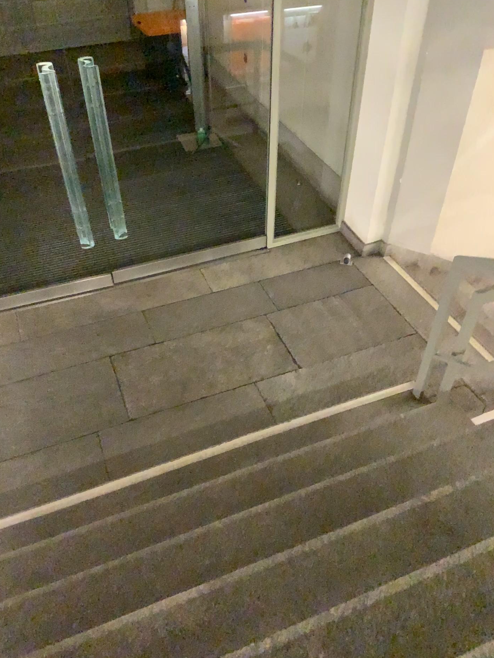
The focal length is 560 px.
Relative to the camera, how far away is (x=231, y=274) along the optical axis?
425cm

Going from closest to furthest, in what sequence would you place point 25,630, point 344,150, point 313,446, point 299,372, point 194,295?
point 25,630 < point 313,446 < point 299,372 < point 194,295 < point 344,150

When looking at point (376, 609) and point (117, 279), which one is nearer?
point (376, 609)

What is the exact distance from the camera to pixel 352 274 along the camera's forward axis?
13.9ft

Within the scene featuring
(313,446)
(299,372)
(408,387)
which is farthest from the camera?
(299,372)

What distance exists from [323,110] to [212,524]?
12.0 feet

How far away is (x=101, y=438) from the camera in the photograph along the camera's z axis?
315 centimetres

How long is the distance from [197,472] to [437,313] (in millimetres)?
1429

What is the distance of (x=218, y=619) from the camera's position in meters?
1.83

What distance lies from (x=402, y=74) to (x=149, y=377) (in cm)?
247

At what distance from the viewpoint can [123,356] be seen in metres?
3.62

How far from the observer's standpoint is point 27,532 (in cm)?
250

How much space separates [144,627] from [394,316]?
2675mm

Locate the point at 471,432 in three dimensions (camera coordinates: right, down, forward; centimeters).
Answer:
(107, 50, 268)

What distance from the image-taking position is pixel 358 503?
89.8 inches

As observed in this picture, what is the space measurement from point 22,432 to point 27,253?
1781mm

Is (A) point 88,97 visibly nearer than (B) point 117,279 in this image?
Yes

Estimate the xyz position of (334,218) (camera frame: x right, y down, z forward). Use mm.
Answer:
(748, -943, 4780)

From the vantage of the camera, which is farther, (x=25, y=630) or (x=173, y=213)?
(x=173, y=213)

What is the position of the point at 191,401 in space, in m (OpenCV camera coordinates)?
(-0.33, 0.43, 3.35)

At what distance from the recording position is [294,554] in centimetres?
203

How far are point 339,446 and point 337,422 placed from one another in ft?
0.92

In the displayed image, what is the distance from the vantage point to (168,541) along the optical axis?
7.48 ft
